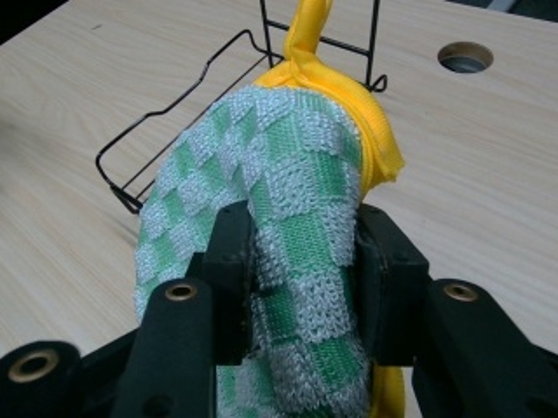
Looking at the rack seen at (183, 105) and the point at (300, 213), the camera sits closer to the point at (300, 213).
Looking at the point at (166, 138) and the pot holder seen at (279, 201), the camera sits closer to the pot holder seen at (279, 201).
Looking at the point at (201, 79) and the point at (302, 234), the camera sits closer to the point at (302, 234).
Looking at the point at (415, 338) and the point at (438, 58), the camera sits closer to the point at (415, 338).
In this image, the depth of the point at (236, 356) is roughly 7.6 centimetres.
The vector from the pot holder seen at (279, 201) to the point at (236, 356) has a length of 3.4 centimetres.
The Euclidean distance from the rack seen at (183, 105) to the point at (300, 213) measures 33.7 centimetres.
